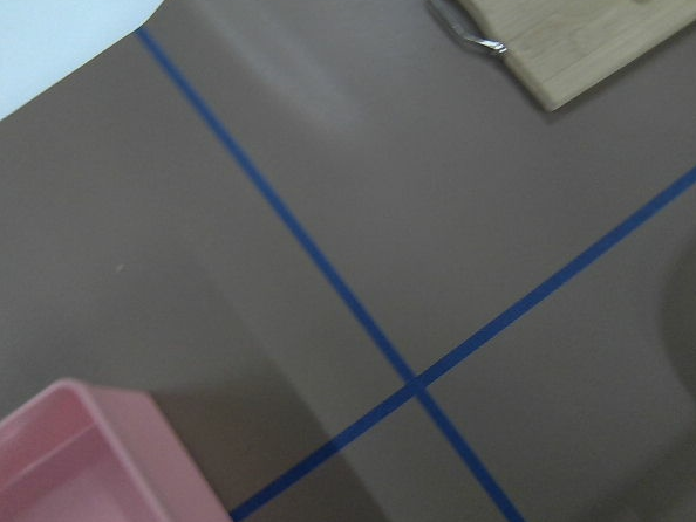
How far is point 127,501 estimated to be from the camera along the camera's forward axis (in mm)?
399

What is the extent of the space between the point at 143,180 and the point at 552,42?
0.357 metres

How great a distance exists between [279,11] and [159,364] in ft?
1.041

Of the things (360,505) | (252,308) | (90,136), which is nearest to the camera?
(360,505)

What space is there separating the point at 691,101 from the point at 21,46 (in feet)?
1.901

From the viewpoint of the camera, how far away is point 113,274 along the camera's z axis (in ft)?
1.437

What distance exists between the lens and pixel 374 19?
0.471 m

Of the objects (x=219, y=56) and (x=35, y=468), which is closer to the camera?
(x=35, y=468)

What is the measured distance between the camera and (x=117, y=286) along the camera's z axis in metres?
0.435

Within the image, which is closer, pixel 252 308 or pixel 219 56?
pixel 252 308

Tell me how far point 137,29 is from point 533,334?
42.6 centimetres

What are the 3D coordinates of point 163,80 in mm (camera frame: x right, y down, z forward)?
(-160, -157, 473)

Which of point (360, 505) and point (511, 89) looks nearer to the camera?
point (360, 505)

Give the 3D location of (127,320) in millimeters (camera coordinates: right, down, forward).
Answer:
(-173, 46, 429)

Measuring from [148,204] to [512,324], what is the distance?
30.4cm

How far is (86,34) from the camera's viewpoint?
0.492 m

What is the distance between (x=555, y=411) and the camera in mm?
388

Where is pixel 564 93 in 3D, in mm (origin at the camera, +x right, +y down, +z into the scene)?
(174, -135, 435)

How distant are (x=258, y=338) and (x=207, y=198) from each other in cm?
12.3

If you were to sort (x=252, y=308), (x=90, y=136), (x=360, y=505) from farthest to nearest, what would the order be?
(x=90, y=136)
(x=252, y=308)
(x=360, y=505)

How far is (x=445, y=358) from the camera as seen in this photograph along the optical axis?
402 millimetres

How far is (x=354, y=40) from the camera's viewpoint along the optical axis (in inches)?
18.40

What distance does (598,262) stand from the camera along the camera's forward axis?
0.408 metres
